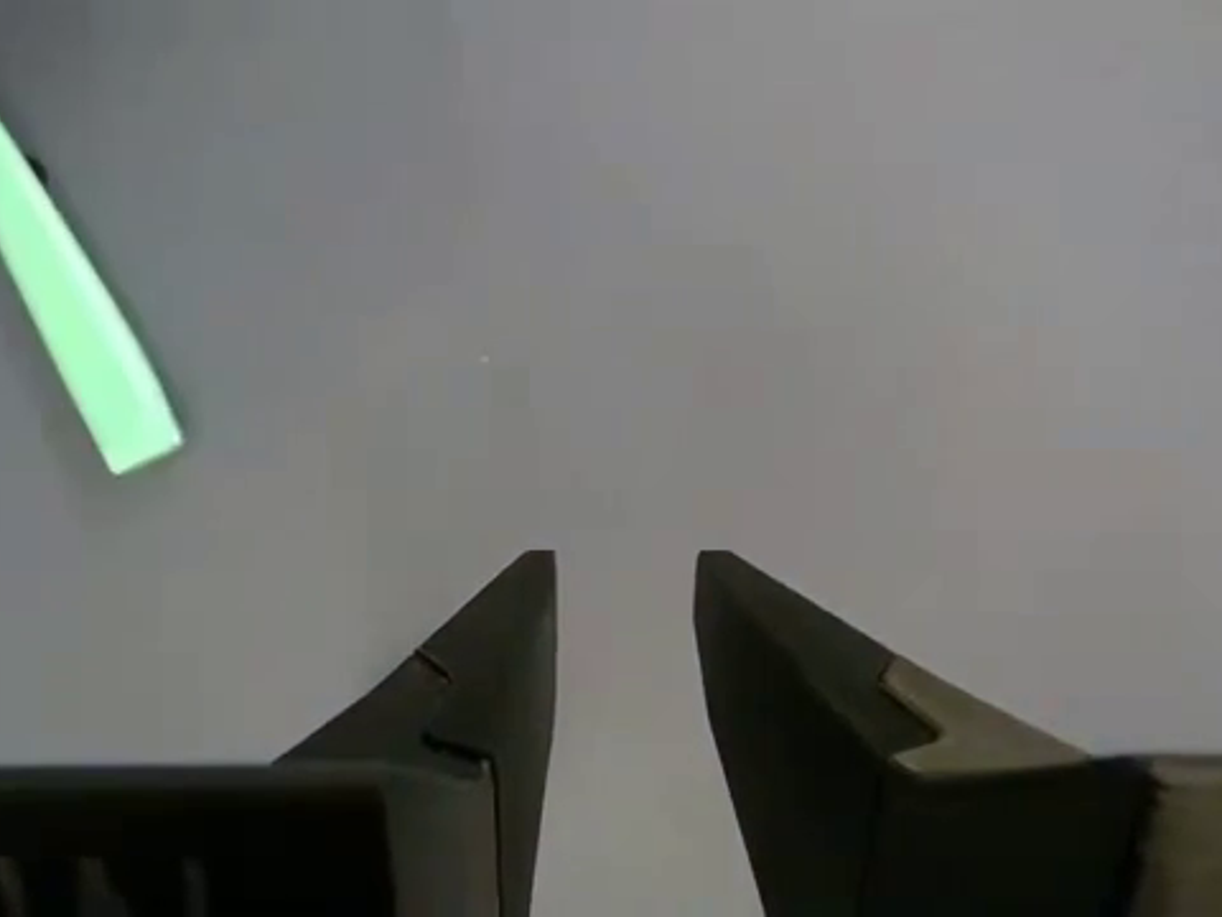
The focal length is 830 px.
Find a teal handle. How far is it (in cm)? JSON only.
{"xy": [98, 355], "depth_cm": 20.2}
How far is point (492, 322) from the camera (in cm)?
20.2
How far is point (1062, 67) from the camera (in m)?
0.19
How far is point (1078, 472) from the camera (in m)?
0.20
